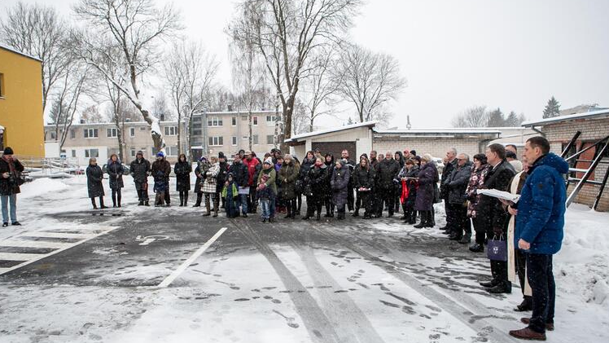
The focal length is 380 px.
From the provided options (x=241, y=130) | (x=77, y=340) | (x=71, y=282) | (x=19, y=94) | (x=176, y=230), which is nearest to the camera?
(x=77, y=340)

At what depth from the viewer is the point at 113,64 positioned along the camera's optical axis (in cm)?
2994

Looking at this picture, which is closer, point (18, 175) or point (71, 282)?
point (71, 282)

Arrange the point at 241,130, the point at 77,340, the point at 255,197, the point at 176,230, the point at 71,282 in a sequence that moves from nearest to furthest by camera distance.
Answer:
the point at 77,340 → the point at 71,282 → the point at 176,230 → the point at 255,197 → the point at 241,130

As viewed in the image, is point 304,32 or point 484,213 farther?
point 304,32

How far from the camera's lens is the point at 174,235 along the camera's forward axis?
869 centimetres

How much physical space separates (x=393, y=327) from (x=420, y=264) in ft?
8.86

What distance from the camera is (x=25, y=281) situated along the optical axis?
5369 millimetres

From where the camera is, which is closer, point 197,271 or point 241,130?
point 197,271

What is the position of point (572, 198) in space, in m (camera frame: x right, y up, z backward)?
(7.19, -0.73, -10.37)

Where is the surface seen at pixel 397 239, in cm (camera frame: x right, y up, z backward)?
(204, -150, -834)

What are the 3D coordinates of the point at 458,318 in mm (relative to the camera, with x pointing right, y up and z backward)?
(1697, -1615, -4197)

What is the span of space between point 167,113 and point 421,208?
68.9 meters

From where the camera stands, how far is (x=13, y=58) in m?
23.8

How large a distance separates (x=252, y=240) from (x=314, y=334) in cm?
461

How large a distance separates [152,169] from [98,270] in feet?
26.3

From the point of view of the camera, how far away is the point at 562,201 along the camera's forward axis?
3.71m

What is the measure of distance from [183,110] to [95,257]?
41.0 meters

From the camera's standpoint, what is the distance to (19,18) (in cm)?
3373

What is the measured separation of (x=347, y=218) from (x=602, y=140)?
7557 mm

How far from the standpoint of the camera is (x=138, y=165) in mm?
13366

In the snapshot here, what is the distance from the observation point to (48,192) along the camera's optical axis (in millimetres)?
17166

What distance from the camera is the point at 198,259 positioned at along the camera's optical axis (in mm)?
6603
